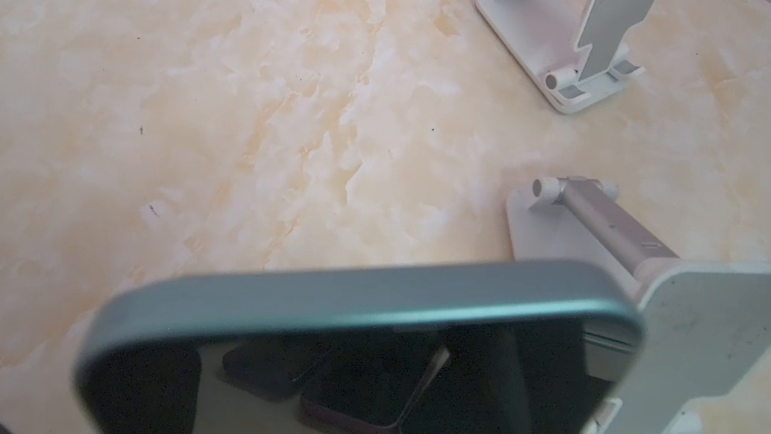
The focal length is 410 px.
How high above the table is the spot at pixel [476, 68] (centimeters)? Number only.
0.0

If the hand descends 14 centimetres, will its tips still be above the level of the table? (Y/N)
N.

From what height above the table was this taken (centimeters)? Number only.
20.7

